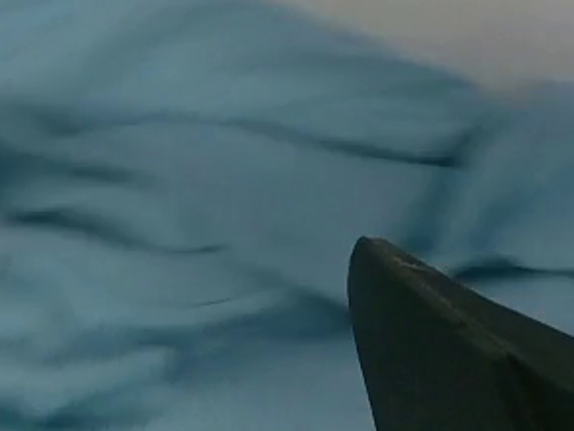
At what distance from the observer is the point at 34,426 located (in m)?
0.290

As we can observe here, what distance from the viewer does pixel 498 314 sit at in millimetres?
109

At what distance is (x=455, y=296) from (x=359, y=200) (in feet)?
0.566

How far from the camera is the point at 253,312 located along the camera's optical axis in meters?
0.290

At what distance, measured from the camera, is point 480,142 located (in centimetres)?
28.4

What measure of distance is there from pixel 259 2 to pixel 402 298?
183 mm

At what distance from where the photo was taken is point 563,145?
0.282m

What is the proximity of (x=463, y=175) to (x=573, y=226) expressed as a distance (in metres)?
0.041

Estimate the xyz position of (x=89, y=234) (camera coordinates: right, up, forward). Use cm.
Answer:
(-7.1, -0.7, 27.2)

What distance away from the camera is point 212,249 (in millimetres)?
283

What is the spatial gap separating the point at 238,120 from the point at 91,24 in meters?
0.065

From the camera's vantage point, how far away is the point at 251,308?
28.9cm

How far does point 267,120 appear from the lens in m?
0.288

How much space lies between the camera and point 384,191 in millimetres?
287

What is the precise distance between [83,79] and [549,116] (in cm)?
16.7

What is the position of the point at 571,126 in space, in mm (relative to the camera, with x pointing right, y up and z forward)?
(97, 32, 282)

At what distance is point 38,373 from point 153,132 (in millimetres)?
99

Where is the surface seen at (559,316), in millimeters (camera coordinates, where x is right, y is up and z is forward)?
(95, -35, 294)
